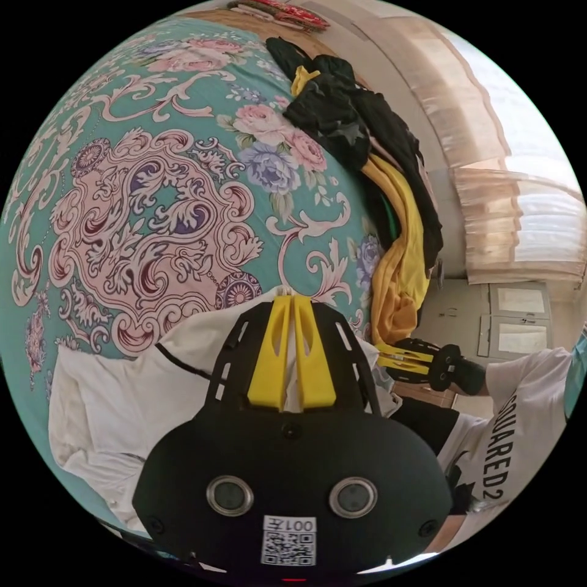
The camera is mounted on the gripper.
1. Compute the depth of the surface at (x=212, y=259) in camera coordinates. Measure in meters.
It's about 0.158 m away.
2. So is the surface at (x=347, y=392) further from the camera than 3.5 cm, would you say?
Yes
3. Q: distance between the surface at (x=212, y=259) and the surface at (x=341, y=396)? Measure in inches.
It comes to 6.3 in.
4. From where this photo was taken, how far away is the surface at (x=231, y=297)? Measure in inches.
6.8 in or so.
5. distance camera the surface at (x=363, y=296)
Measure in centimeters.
Its depth is about 33.6 cm.
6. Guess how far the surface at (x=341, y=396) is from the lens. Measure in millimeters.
Estimated at 62 mm.
